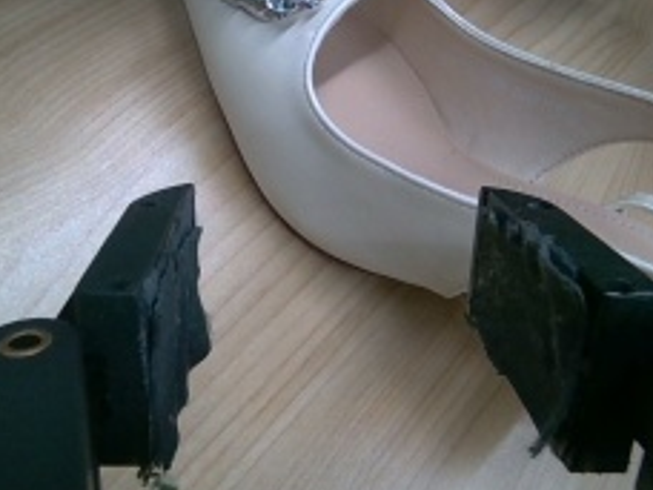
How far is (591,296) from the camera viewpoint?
0.078 metres

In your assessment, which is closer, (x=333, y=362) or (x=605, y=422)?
(x=605, y=422)

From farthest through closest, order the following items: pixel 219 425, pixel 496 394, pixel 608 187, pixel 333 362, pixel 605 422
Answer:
pixel 608 187
pixel 496 394
pixel 333 362
pixel 219 425
pixel 605 422

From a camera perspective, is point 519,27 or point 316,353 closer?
point 316,353

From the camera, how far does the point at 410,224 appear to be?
0.511 ft

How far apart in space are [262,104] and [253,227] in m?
0.037

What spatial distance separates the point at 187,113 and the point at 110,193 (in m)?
0.036

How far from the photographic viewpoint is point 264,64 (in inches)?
6.44

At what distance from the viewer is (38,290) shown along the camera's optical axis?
0.151 m

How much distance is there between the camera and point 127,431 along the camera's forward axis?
0.077 m

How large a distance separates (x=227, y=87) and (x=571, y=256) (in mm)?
116

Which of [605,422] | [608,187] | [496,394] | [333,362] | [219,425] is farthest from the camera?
[608,187]

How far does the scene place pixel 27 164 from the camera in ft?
0.522

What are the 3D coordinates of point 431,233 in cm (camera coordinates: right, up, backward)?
(2.5, 0.3, -15.4)

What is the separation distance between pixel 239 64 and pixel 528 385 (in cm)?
11.5

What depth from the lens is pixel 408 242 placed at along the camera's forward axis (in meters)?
0.160

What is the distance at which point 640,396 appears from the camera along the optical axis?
8.0cm

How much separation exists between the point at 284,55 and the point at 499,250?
0.089 m

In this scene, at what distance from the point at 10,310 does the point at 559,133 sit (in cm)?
15.7

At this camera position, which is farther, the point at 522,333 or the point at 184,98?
the point at 184,98

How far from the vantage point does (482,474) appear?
19.0 centimetres

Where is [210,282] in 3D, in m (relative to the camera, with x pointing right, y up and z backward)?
(-0.032, -0.010, -0.171)

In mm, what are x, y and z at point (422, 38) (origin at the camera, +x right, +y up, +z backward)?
(30, 66, -201)
